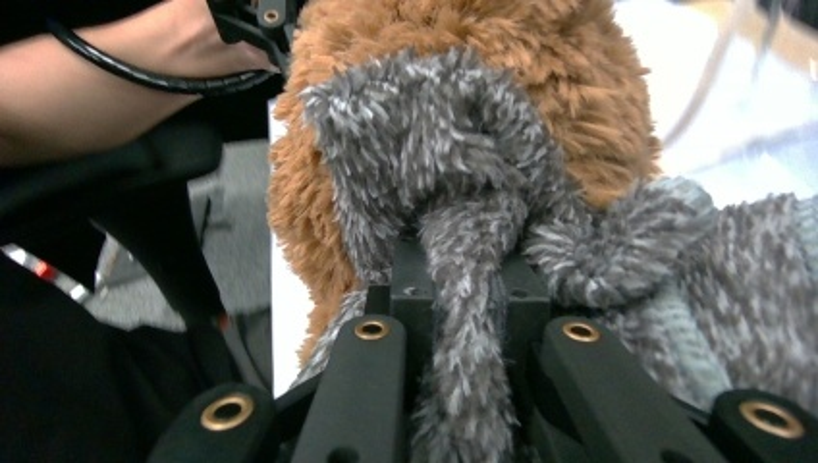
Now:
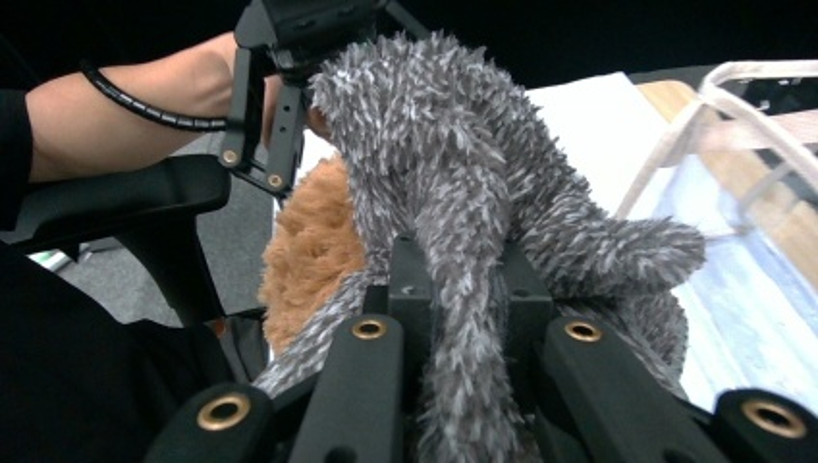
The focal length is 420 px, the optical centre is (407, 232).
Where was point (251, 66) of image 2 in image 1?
moved
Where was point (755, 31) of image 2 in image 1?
out of view
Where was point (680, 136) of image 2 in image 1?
out of view
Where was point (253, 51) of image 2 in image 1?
moved
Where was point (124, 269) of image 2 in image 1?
[140, 300]
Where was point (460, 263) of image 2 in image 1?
moved
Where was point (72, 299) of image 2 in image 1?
[34, 284]
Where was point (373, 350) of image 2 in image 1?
on the gripper
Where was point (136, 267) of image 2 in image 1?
[151, 296]
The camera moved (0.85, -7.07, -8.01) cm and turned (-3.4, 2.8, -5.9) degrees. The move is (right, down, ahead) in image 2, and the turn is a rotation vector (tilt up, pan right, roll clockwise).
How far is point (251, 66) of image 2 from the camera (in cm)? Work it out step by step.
Same point in image 1: it moved, so can't triangulate
Estimated depth ≈ 18.2 cm
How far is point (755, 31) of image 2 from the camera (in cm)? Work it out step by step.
Same point in image 1: out of view, so can't triangulate
Estimated depth ≈ 126.8 cm
